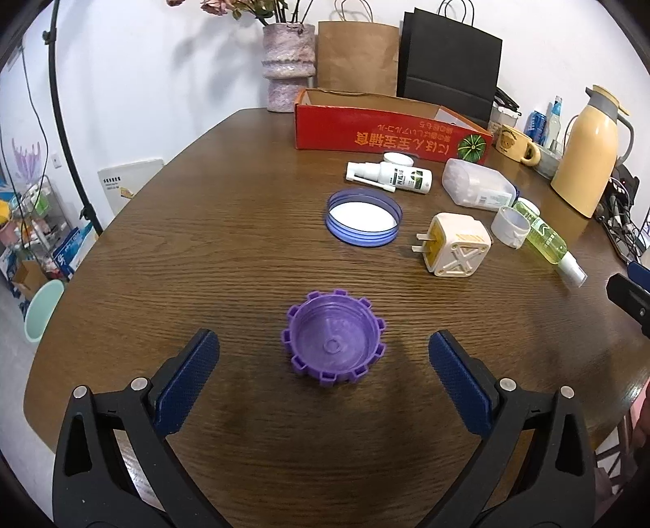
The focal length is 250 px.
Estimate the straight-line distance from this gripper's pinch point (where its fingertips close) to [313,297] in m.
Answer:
0.017

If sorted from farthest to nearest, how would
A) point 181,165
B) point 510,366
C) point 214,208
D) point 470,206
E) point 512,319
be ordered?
point 181,165 > point 470,206 > point 214,208 > point 512,319 > point 510,366

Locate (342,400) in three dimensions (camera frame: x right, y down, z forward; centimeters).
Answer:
(1.0, 7.5, 11.6)

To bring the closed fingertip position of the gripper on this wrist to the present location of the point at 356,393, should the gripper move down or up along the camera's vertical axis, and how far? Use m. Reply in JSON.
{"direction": "down", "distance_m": 0.038}

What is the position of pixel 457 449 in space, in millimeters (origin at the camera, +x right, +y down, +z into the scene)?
(73, 104, 91)

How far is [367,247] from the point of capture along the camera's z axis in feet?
0.657

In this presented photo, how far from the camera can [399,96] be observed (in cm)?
50.2

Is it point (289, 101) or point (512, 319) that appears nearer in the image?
point (512, 319)

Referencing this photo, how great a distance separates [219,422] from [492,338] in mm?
180

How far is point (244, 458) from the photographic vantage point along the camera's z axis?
89mm

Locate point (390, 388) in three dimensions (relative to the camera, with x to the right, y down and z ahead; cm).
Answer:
(3.7, 7.2, 12.1)

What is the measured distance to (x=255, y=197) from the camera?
248mm

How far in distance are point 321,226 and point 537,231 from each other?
242 millimetres

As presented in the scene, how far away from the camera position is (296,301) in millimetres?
161

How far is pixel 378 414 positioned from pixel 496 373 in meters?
0.085

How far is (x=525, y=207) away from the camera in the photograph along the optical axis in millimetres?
222

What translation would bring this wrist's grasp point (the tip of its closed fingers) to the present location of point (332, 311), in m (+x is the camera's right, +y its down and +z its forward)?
(0.006, -0.005, 0.008)

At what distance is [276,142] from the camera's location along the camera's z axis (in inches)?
14.56

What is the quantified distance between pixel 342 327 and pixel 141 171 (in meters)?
1.008

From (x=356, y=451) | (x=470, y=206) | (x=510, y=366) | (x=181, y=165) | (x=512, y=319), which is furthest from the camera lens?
(x=181, y=165)

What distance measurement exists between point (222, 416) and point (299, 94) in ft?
1.466

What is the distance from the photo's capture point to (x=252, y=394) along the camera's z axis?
0.379 ft

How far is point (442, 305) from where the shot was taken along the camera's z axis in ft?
0.531

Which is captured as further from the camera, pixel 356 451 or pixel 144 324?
pixel 144 324

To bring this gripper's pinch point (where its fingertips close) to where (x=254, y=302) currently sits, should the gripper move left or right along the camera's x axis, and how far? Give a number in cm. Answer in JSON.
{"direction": "left", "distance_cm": 4.5}

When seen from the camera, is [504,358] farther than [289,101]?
No
